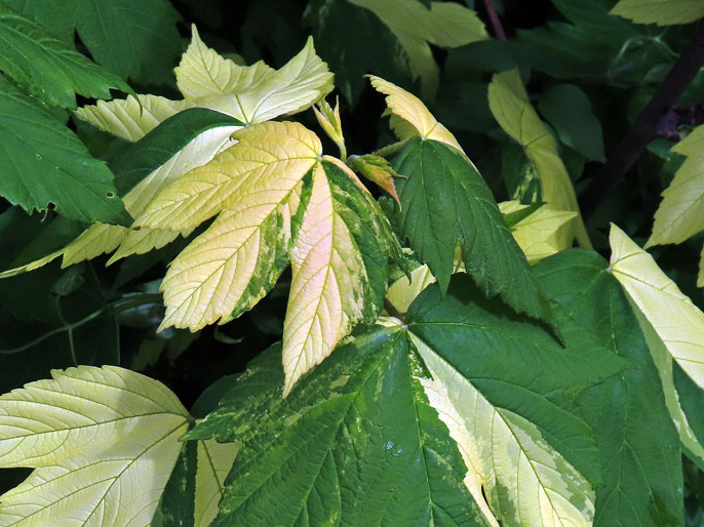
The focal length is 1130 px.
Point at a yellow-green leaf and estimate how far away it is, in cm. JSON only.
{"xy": [74, 524], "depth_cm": 34.1}
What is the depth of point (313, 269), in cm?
28.8
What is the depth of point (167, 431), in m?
0.350
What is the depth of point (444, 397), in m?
0.318
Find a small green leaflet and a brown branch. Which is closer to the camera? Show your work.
Small green leaflet: at (462, 223), depth ≈ 30.5 cm
Brown branch: at (688, 64), depth ≈ 44.7 cm
Comparison: 30.5 < 44.7
Answer: small green leaflet
